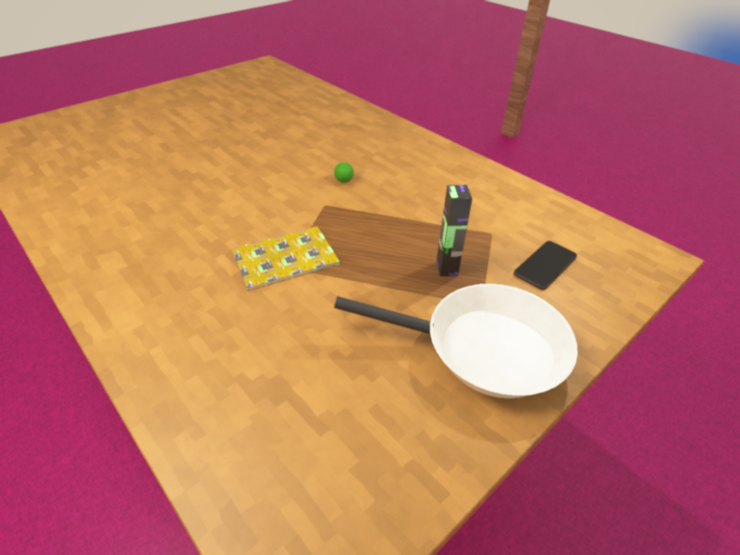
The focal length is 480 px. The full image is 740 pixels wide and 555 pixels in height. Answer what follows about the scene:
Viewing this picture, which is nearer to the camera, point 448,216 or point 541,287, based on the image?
point 448,216

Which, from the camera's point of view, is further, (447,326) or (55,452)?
(55,452)

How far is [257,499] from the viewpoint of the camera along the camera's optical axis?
64.5 centimetres

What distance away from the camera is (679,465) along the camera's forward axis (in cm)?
145.5

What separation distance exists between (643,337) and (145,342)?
1.741 meters

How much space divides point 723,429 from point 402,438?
54.87 inches

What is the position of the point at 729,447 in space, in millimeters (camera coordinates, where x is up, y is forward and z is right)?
(-530, 1501, 1121)

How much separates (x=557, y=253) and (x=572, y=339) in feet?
0.892

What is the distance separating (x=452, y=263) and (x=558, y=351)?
255 millimetres

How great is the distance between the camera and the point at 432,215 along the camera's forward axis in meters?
1.127

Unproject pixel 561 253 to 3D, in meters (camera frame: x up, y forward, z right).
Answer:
(0.050, 1.018, 0.404)

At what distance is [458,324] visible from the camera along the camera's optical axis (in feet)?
2.867

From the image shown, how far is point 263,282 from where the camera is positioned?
93.9 centimetres

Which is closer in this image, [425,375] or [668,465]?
[425,375]

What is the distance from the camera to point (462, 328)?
86.6cm

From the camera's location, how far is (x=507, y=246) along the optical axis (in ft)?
3.435

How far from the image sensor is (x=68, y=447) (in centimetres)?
147.3

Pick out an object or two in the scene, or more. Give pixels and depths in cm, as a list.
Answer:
- box [453,229]: 89.2 cm
- phone [545,265]: 99.1 cm
- ball [343,172]: 119.2 cm
- book [284,257]: 99.5 cm
